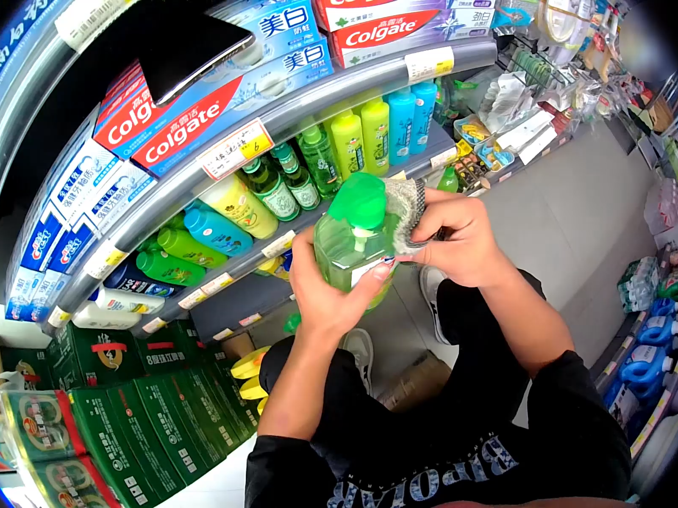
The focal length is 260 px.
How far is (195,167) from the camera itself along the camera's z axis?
0.725ft

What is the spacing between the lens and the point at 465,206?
0.212 metres

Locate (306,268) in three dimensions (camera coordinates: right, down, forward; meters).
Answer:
(-0.033, 0.015, 0.263)

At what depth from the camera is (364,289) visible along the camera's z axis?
24.8 cm

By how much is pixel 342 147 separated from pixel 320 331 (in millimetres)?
255

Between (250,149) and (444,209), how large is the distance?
19.1cm

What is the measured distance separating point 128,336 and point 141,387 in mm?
184

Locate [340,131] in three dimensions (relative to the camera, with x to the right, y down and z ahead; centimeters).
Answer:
(0.3, -16.9, 33.3)

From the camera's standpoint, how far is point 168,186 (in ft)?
0.723

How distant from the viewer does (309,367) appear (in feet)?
0.971

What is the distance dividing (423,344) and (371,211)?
2.379 feet

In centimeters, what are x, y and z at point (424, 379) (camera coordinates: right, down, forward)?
(23.0, 32.9, 60.4)

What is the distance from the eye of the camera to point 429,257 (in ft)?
0.744

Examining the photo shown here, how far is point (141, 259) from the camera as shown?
32.8 cm

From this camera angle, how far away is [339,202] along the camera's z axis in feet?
0.631

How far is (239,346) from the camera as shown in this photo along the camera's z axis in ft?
2.854

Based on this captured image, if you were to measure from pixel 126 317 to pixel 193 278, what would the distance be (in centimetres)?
19.2
